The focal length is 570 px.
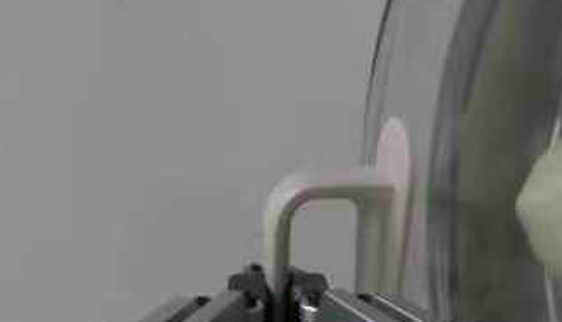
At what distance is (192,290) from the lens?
1.753ft

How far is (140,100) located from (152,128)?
0.091 ft

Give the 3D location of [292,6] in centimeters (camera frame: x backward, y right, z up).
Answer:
(-51.3, 0.9, 14.1)

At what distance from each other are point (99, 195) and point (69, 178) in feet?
0.104

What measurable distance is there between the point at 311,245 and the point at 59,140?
10.01 inches

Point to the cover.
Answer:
(499,83)

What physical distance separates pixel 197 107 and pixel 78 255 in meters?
0.179

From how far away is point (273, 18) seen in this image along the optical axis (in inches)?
20.22

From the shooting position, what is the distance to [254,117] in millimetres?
522

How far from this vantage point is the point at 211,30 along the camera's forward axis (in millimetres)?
512

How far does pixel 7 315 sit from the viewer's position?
52.6cm

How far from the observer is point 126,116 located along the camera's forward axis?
515 mm

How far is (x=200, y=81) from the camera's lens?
516 millimetres

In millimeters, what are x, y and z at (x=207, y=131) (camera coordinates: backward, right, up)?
(-520, -69, 27)

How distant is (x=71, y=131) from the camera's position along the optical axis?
51.3 centimetres
